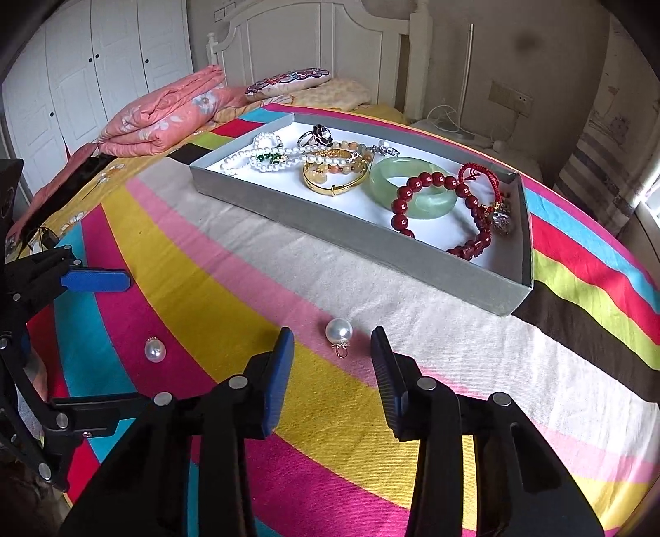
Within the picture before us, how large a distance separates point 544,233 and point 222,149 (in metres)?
0.347

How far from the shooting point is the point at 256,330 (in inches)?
5.33

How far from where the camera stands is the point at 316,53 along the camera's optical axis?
0.892 m

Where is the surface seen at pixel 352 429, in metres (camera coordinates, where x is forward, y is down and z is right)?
(0.102, 0.073, 0.010)

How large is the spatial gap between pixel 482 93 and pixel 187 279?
43.20 inches

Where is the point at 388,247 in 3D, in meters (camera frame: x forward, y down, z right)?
(0.147, -0.015, 0.033)

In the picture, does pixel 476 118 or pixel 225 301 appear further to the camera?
pixel 476 118

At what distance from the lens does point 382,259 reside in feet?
0.518

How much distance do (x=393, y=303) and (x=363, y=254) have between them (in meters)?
0.039

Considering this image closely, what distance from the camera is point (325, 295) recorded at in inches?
5.88

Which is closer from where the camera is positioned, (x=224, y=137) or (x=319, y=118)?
(x=319, y=118)

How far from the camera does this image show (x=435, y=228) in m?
0.184

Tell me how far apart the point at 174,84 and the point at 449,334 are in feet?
4.421

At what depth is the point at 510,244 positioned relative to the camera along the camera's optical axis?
0.542 feet

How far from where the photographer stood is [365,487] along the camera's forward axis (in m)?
0.083

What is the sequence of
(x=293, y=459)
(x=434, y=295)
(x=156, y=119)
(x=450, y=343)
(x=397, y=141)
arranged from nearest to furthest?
1. (x=293, y=459)
2. (x=450, y=343)
3. (x=434, y=295)
4. (x=397, y=141)
5. (x=156, y=119)

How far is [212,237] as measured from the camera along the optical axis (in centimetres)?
18.4
